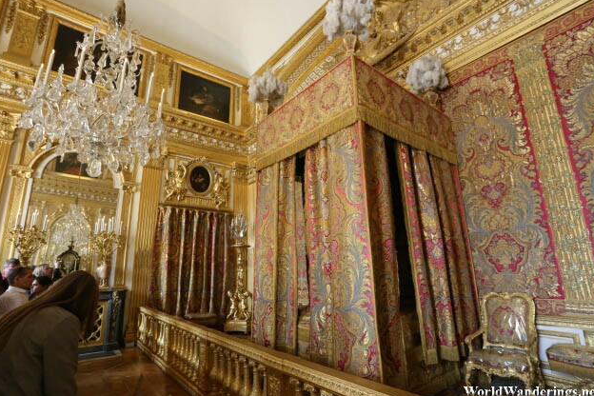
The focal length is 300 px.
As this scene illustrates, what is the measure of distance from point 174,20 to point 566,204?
8282 millimetres

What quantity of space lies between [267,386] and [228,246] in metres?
5.22

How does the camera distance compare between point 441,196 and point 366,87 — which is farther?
point 441,196

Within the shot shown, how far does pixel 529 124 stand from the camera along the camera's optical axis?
3.16 m

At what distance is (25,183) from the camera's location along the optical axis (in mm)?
5070

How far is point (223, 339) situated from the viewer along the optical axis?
2.56 metres

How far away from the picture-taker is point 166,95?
22.8 feet

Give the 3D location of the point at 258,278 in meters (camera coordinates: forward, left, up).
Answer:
(3.11, 0.40, -0.84)

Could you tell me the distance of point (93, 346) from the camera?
4702 mm

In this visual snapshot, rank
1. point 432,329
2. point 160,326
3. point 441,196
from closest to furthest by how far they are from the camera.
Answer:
point 432,329
point 441,196
point 160,326

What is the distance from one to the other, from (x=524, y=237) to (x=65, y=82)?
7.66 meters

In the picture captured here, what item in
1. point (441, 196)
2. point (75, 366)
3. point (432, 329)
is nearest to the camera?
point (75, 366)

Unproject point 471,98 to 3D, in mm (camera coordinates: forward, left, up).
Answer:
(3677, -2161, 1231)

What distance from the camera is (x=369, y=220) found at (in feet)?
7.26

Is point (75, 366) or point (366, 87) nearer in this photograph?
point (75, 366)

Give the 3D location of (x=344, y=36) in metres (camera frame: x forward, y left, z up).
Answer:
(2.74, -0.43, 1.49)

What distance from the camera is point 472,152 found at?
3547 millimetres

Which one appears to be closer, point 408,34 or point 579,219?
point 579,219

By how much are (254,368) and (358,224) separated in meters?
1.32

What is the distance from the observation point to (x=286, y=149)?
316 cm

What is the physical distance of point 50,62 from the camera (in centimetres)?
337

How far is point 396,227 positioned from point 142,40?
6773 mm

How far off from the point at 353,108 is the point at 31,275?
3141 millimetres
